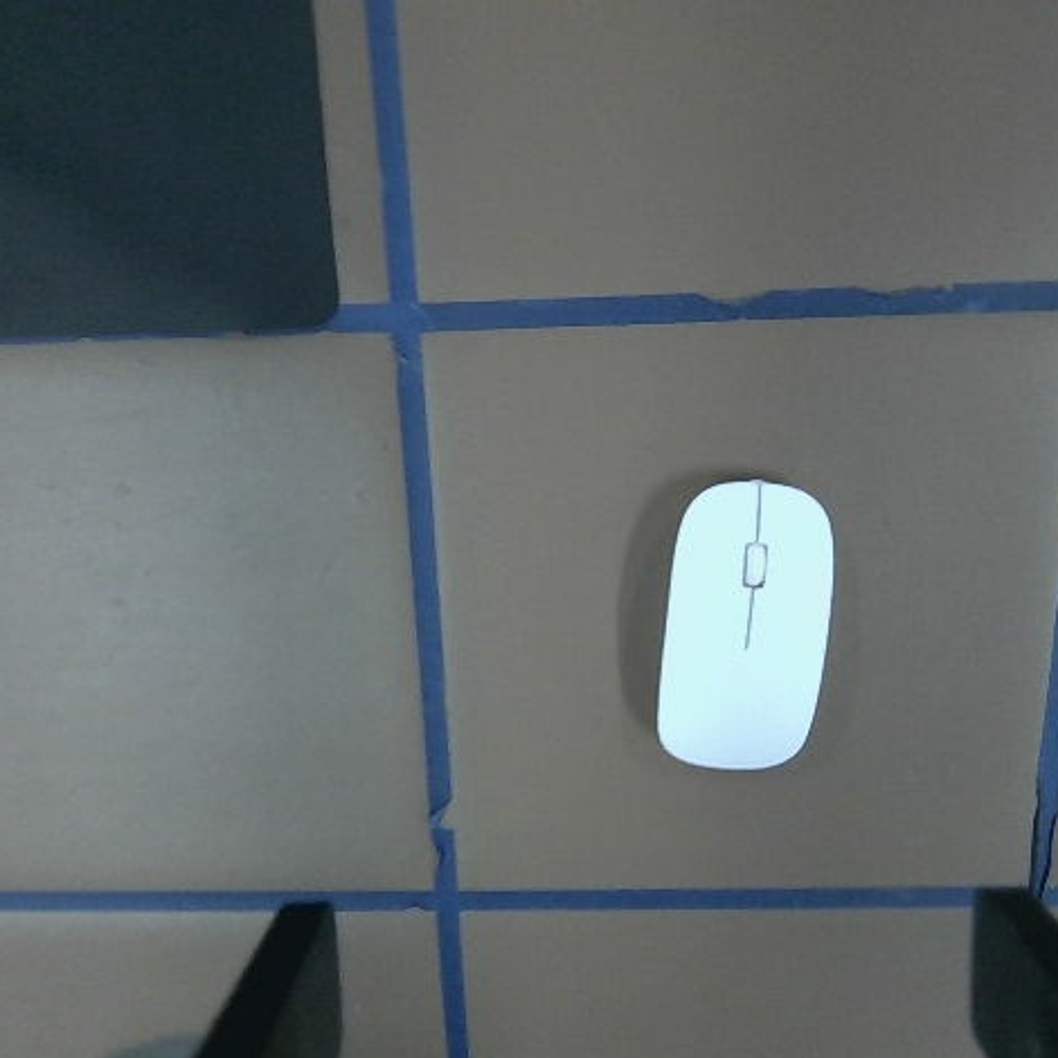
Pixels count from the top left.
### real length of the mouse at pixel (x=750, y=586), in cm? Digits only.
11.2

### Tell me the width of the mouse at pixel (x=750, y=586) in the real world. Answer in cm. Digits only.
5.8

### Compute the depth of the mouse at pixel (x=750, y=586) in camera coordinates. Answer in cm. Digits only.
37.6

